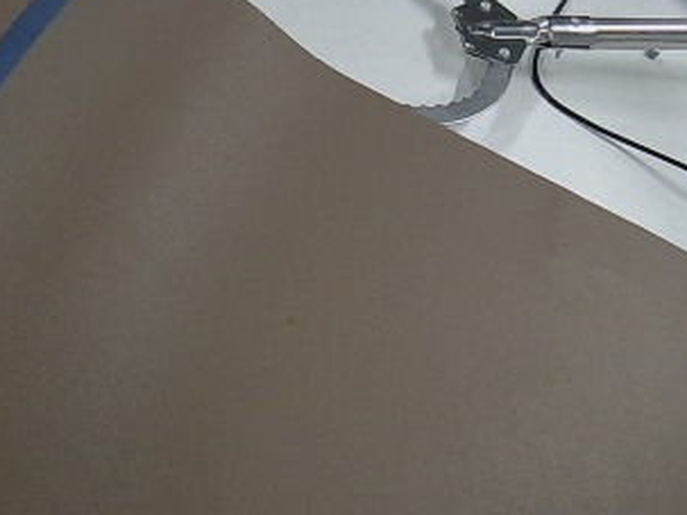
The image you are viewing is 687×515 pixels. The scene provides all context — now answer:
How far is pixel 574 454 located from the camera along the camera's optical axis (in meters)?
0.351

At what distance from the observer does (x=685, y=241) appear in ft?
1.952

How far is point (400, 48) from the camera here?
59.9 cm

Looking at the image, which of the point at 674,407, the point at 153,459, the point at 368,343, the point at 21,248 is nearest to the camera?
the point at 153,459

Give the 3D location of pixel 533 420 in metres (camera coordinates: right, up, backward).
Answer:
(0.065, -0.056, -0.353)

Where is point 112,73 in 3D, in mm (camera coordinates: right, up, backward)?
(-79, 63, -378)

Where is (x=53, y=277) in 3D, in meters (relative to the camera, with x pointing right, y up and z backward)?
(-0.086, -0.006, -0.326)

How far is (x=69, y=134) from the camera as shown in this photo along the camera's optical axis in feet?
1.171

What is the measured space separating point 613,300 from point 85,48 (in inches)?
8.34

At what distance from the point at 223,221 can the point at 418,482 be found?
0.354 ft

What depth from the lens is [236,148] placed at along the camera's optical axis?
37.7 cm

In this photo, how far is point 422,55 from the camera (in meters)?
0.604

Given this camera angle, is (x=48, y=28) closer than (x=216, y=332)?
No

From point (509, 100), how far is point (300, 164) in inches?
10.12

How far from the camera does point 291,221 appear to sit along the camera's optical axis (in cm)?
36.7

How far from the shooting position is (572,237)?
40.9 cm

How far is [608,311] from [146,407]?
17.9cm

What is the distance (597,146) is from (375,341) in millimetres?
313

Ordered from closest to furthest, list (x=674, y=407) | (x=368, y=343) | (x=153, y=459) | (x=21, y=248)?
(x=153, y=459) < (x=21, y=248) < (x=368, y=343) < (x=674, y=407)

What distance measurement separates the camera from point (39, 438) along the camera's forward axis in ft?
0.972

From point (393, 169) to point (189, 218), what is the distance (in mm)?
84

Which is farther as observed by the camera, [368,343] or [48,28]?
[48,28]

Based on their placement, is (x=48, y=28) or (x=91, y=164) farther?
(x=48, y=28)
